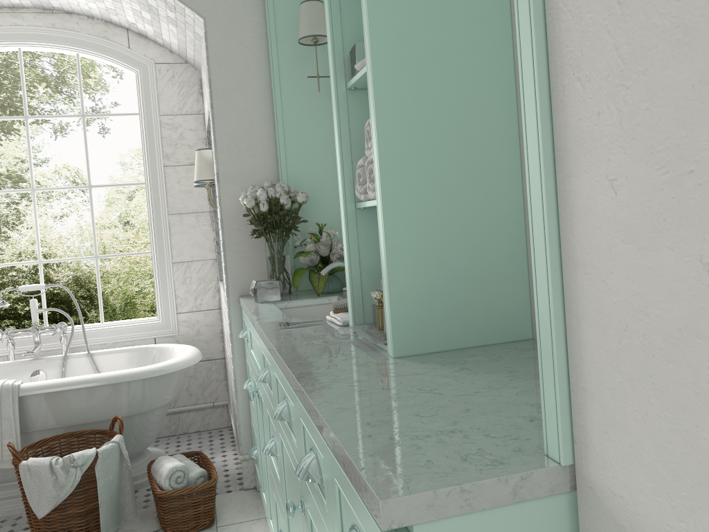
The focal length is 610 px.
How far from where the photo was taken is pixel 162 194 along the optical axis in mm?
4615

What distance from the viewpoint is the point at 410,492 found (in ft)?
2.90

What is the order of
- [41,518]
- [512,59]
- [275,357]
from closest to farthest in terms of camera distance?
1. [512,59]
2. [275,357]
3. [41,518]

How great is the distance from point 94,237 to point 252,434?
201cm

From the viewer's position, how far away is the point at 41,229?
9.06 meters

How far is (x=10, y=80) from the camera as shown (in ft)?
29.3

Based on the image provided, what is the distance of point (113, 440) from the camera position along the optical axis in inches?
125

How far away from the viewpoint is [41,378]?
13.6ft

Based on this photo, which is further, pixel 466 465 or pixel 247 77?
pixel 247 77

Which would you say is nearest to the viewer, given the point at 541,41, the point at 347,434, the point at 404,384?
the point at 541,41

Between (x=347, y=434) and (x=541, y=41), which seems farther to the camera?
(x=347, y=434)

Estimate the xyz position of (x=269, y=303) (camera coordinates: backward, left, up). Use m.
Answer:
(-3.16, 0.44, -0.32)

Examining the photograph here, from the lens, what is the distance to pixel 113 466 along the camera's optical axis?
3.12m

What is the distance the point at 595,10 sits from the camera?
31.5 inches

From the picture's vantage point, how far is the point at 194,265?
4.68 m

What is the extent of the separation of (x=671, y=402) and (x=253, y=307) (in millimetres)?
2487

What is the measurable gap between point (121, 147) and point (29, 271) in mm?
2264

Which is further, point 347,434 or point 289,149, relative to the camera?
point 289,149

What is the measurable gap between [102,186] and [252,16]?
72.1 inches

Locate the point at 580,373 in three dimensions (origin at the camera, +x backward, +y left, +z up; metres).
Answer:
(-0.90, -0.33, -0.19)

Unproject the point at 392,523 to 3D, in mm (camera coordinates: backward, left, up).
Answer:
(-869, -53, -401)

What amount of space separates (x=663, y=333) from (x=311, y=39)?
307 cm

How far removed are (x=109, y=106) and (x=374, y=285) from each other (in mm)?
8332
